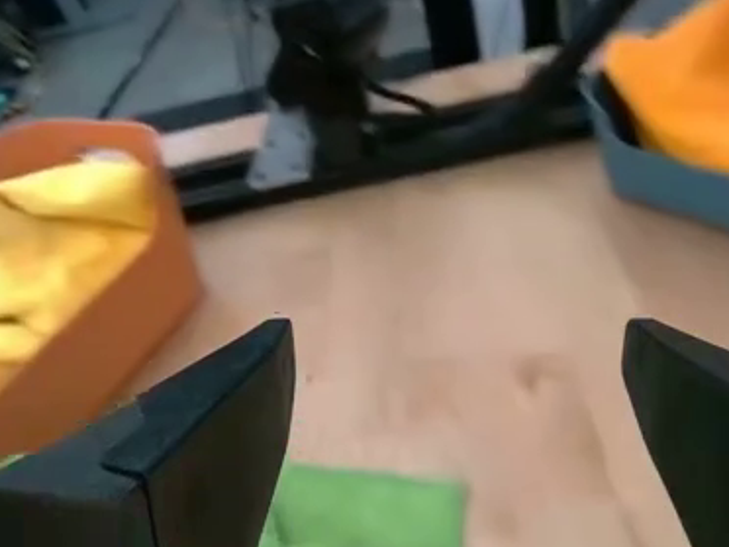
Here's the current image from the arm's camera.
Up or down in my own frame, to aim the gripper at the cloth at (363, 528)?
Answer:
down
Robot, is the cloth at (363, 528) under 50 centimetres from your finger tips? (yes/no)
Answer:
yes
